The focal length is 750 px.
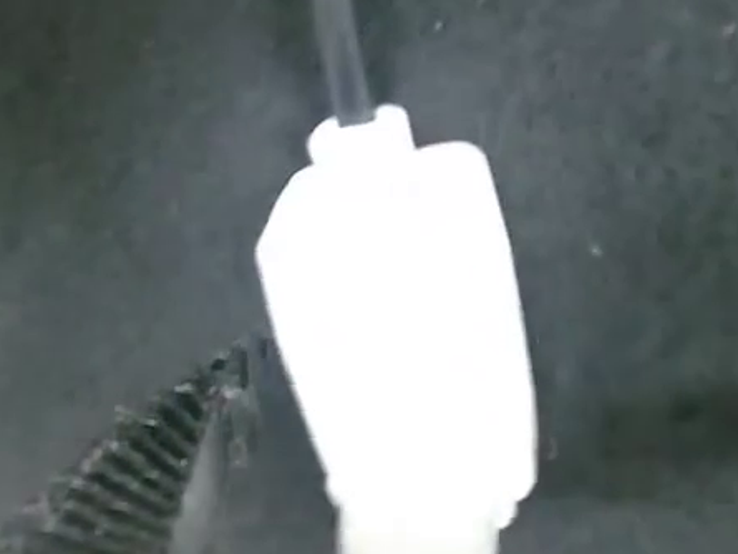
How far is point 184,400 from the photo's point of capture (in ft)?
0.364

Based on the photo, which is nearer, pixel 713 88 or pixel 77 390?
pixel 713 88

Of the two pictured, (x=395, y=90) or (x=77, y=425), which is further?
(x=77, y=425)

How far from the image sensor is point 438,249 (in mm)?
104

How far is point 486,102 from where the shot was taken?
0.100m

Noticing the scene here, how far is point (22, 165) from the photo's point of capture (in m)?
0.112

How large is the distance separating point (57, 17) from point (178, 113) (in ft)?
0.067

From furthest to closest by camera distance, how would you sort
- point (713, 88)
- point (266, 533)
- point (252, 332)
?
point (266, 533) > point (252, 332) > point (713, 88)

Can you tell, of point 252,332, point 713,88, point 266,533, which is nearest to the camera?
point 713,88

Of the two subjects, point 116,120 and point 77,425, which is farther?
point 77,425

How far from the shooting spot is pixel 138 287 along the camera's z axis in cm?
12.1

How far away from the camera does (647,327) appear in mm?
115

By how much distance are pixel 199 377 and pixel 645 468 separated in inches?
2.94

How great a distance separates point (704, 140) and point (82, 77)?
8.4cm

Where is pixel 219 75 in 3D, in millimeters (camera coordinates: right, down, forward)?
(-20, -28, 102)

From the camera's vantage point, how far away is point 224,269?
118 mm

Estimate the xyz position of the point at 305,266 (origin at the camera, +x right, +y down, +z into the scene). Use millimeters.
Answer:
(-9, -2, 106)

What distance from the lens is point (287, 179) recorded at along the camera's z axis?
0.108 meters

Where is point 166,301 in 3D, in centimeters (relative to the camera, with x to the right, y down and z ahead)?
(-3.3, 0.4, 12.2)

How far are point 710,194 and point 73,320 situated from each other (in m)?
0.100

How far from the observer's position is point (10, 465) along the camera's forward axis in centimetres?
14.7
